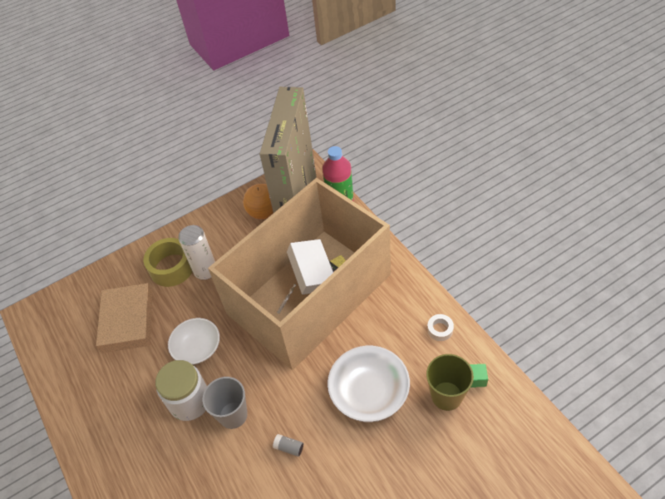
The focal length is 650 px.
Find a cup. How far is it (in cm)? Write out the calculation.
Position in the image: (449, 380)
Endpoints: (445, 354), (457, 406)
Size in the image = sqrt((457 - 445)**2 + (406 - 354)**2) = 53 px
True size ~ 9.4 cm
Depth = focal length * true size / size in the image = 650 * 9.4 / 53 = 115.3 cm
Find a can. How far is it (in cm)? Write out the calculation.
Position in the image: (197, 250)
Endpoints: (186, 257), (209, 247)
Size in the image = sqrt((209 - 186)**2 + (257 - 247)**2) = 25 px
True size ~ 5.1 cm
Depth = focal length * true size / size in the image = 650 * 5.1 / 25 = 132.6 cm
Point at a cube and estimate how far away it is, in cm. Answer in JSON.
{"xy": [480, 375], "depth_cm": 121.8}
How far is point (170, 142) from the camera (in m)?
3.057
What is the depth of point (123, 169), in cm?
297.7
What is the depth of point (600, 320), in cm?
232.0
